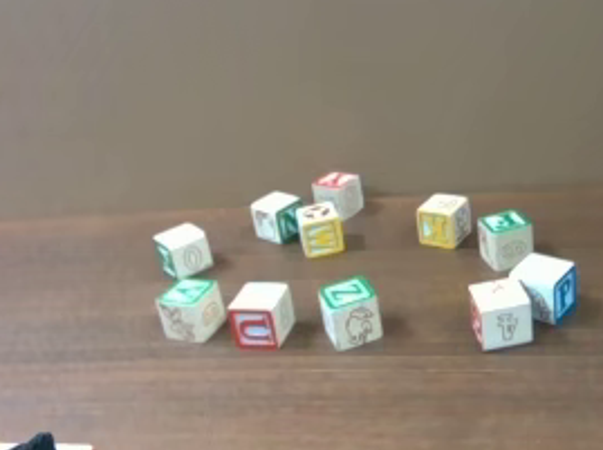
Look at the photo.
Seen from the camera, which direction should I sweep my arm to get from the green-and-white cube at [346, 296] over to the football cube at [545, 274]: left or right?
right
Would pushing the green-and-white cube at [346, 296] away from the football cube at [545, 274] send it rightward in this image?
no
